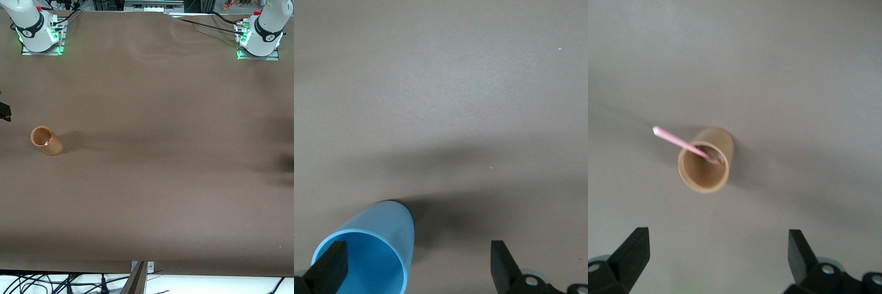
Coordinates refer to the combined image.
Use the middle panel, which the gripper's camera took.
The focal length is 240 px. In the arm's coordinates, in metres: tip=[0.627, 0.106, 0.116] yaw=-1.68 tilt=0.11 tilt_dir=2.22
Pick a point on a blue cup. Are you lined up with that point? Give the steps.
Blue cup: at (383, 236)
Where the gripper would land: (435, 188)
Offset right in the image ≈ -0.032 m
Offset up in the image ≈ -0.007 m
Image right, in the arm's axes = (cos(yaw), sin(yaw)) = (cos(-1.68), sin(-1.68)) = (-0.109, -0.994)
Image up, in the arm's axes = (-sin(yaw), cos(yaw)) = (0.994, -0.109)
Move = offset right × image right + offset up × image up = -0.032 × (-0.109, -0.994) + (-0.007) × (0.994, -0.109) = (-0.003, 0.033) m
Target = tip + move = (0.627, 0.106) + (-0.003, 0.033) = (0.624, 0.139) m
Distance to move = √((-0.003)² + 0.033²) = 0.033 m
Lined up (within 0.02 m)? 0.033 ≥ 0.02, so no
